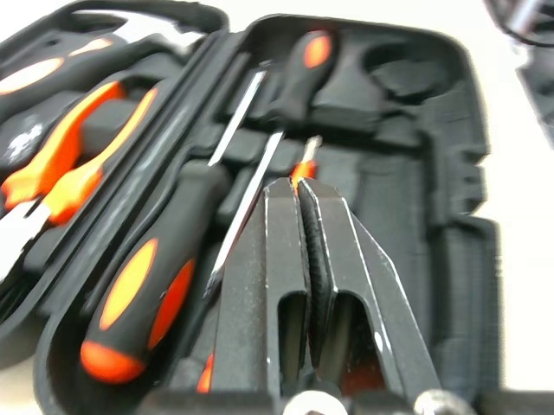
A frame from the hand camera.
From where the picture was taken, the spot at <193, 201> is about 14.4 centimetres away.
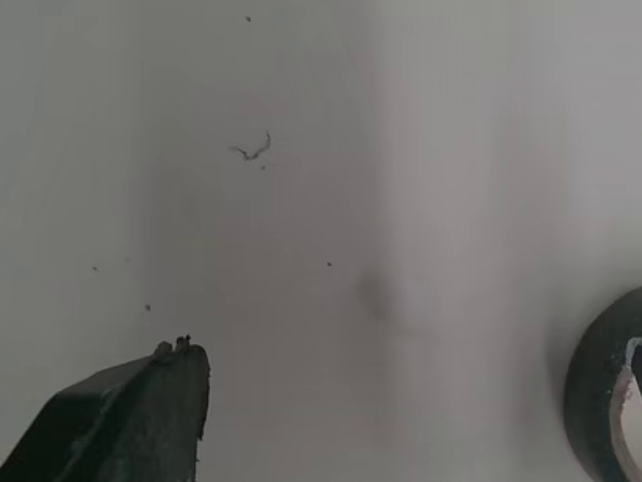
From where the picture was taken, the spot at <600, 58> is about 12.5 centimetres away.
